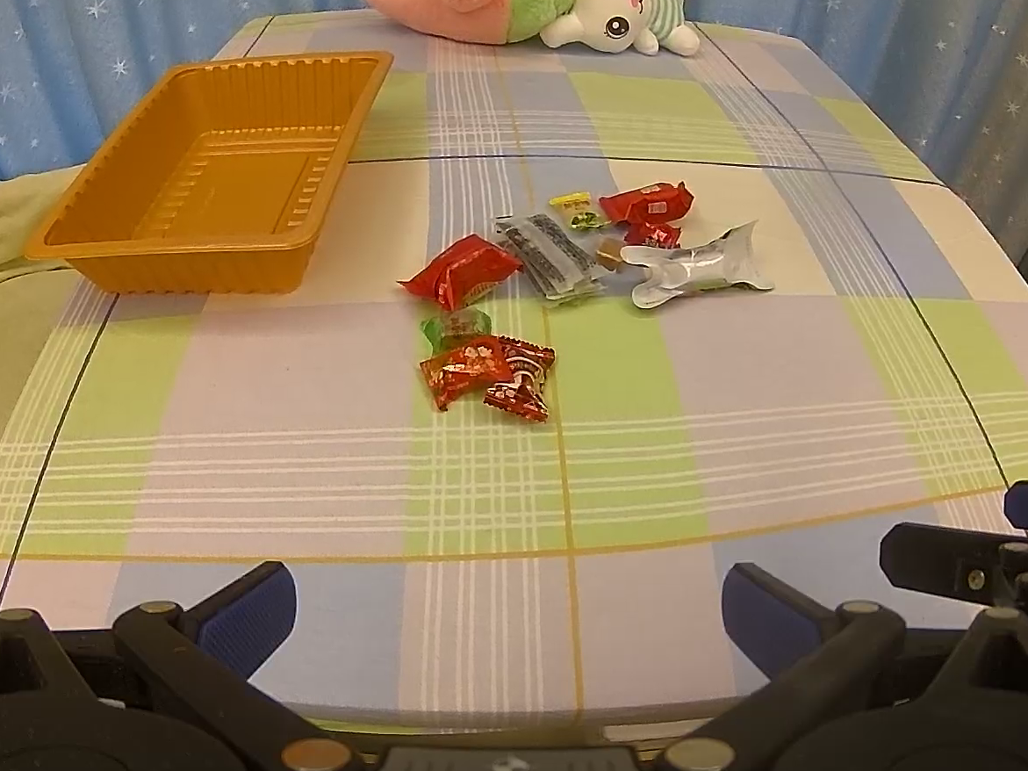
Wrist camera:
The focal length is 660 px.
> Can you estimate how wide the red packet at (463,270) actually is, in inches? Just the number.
1.4
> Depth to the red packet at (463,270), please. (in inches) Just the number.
15.2
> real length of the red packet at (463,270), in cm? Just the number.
5.3
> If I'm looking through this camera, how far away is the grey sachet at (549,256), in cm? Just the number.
40.4
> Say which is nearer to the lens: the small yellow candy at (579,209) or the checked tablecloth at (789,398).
checked tablecloth
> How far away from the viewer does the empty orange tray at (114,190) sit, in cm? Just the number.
41.4
